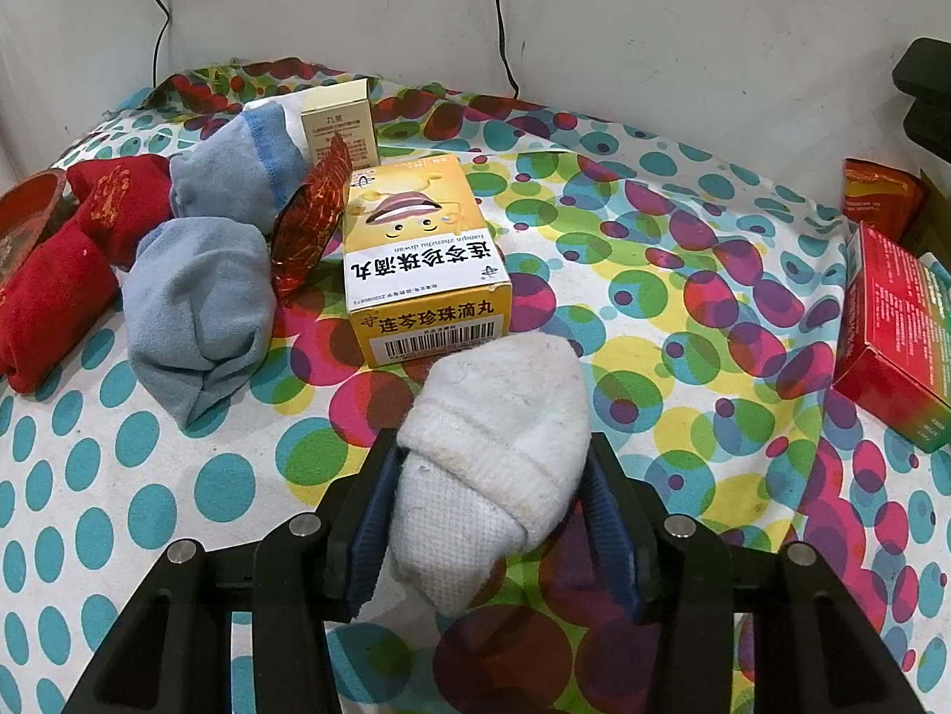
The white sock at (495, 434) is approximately 40 mm in width.
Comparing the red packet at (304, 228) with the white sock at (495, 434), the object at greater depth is the red packet.
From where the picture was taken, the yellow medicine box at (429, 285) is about 127 mm away.
